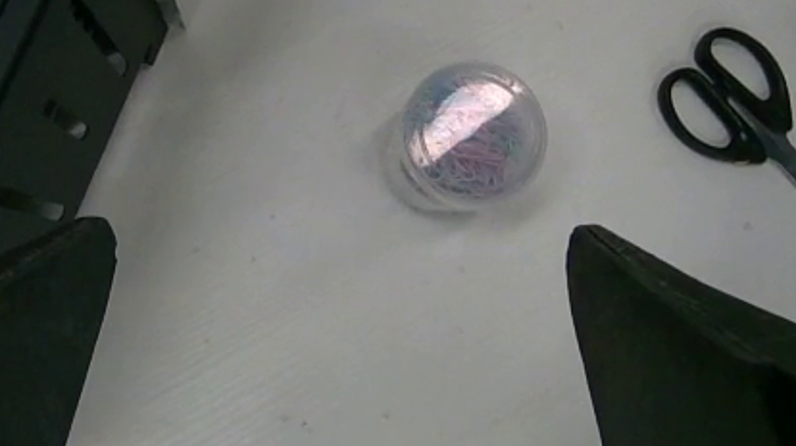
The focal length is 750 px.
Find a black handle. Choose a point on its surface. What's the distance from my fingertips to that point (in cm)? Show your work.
Where the fingertips would meet: at (335, 235), depth: about 14.9 cm
Black handle: at (745, 148), depth: about 35.7 cm
Ahead = object depth - fingertip depth = 35.7 - 14.9 = 20.8 cm
Right of the fingertips: about 18.8 cm
Down from the fingertips: about -1.7 cm
Straight-line distance = sqrt(ahead^2 + right^2 + down^2) = sqrt(20.8^2 + 18.8^2 + (-1.7)^2) = 28.1 cm
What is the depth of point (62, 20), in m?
0.222
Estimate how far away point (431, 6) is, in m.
0.359
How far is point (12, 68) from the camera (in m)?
0.205
